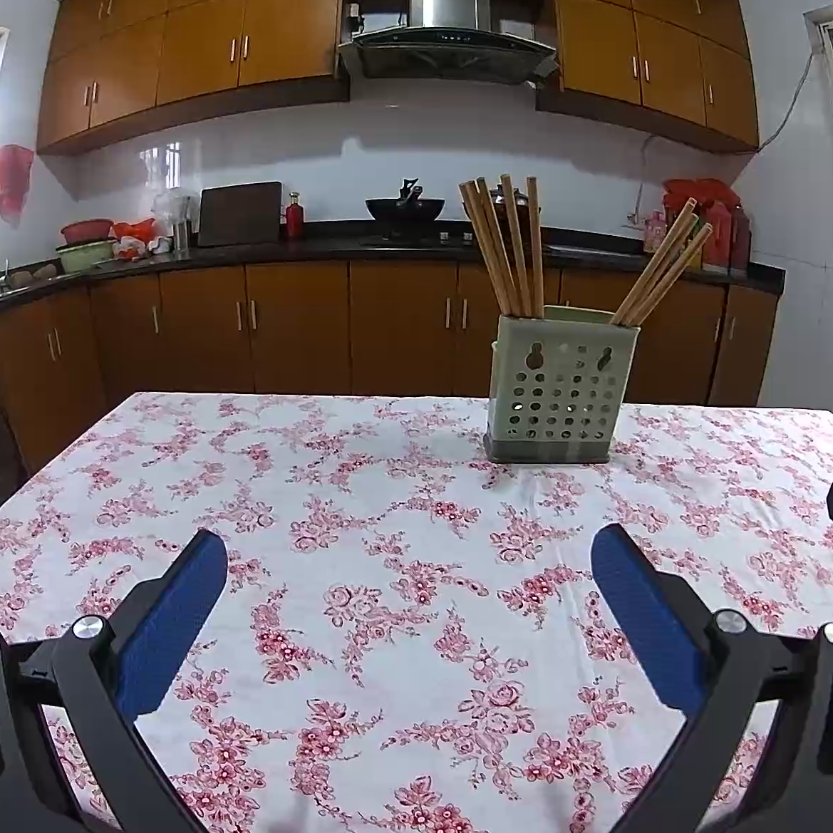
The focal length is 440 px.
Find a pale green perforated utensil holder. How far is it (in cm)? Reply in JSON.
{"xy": [559, 375], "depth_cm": 38.8}
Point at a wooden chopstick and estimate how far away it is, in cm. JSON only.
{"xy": [690, 252], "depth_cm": 30.4}
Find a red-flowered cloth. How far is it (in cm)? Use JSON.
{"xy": [409, 667], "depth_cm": 21.2}
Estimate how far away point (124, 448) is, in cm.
40.4
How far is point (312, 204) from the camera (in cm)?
190.1
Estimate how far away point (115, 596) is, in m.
0.229
